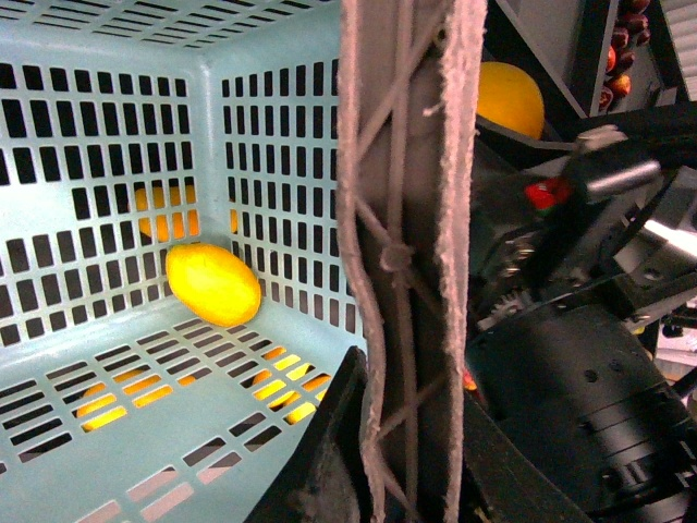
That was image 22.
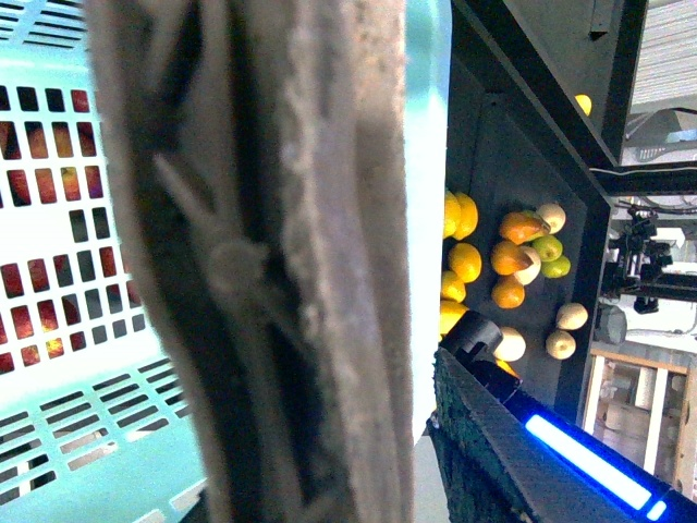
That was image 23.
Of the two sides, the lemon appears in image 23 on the right.
